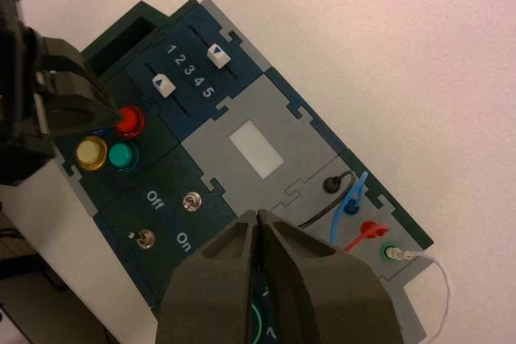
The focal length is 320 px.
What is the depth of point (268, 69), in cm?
28.6
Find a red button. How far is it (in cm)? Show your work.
Pixel: (129, 127)
Endpoints: (127, 138), (135, 107)
Apparent size = √((135 − 127)² + (138 − 107)²) = 32 px
True size ≈ 3.1 cm
Depth = focal length × true size / apparent size = 320 × 3.1 / 32 = 31.0 cm
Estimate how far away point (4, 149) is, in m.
0.152
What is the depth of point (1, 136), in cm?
15.5
